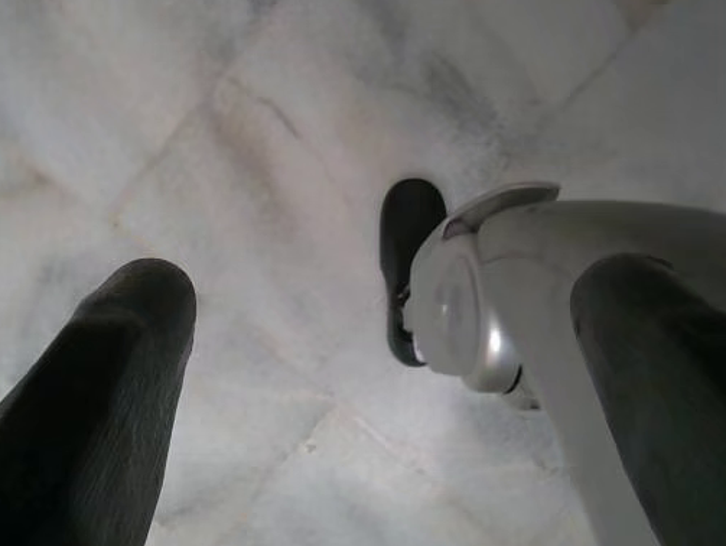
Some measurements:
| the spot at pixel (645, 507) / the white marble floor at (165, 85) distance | 60cm |
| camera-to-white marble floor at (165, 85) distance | 58cm |
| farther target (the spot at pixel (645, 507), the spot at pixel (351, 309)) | the spot at pixel (351, 309) |
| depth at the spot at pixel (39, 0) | 57cm |
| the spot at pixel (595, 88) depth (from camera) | 59cm |
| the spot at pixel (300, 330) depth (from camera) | 62cm |
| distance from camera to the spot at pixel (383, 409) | 63cm |
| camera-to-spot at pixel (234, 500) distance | 65cm |
